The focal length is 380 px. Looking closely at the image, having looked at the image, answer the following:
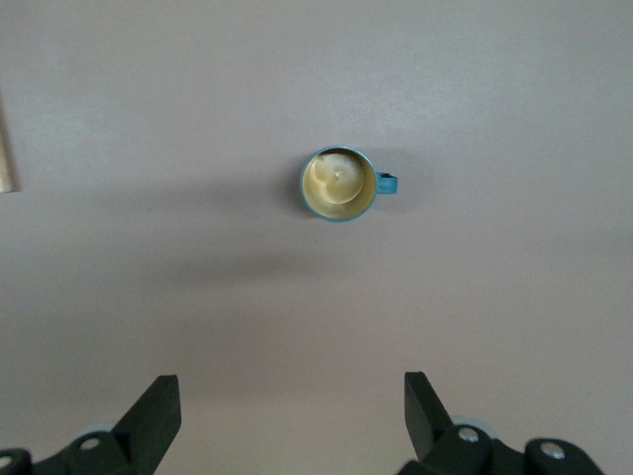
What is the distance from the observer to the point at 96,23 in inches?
18.45

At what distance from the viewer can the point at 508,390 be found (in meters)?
0.57

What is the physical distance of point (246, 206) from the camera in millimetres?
518

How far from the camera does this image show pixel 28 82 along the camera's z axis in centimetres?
48.7

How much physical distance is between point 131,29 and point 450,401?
676mm

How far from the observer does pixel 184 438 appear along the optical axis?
60.7 centimetres

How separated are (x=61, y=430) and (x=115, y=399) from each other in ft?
0.37

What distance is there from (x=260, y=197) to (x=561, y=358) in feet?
1.62

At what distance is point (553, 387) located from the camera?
1.868 ft

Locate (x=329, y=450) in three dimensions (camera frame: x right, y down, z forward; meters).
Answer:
(0.017, 0.338, 0.607)

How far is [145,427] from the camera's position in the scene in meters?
0.12

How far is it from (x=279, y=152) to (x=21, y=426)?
60.3 centimetres

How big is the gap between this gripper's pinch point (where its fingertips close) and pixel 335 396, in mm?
457

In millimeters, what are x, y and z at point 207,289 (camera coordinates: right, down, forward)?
(-160, 72, 547)

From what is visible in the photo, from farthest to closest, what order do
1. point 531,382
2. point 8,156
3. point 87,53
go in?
point 531,382 > point 8,156 > point 87,53

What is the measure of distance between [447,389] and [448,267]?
0.633 ft

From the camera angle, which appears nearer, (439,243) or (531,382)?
(439,243)

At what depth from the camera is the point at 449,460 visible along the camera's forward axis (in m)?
0.09

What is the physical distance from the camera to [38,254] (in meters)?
0.54

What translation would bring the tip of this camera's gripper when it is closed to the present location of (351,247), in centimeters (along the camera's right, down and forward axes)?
(5.6, -4.8, 36.4)

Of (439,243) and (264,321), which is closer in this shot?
(439,243)

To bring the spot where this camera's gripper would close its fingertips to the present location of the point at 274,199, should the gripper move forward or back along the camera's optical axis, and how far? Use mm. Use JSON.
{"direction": "forward", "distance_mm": 351}

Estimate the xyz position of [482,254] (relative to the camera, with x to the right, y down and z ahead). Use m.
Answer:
(0.224, 0.022, 0.525)

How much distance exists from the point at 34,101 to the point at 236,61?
0.889 ft

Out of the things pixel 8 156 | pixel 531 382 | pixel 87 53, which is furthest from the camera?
pixel 531 382

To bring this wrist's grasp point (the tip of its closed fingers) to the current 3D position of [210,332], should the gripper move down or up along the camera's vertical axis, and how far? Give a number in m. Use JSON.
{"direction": "down", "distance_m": 0.079}

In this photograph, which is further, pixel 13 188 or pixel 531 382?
pixel 531 382
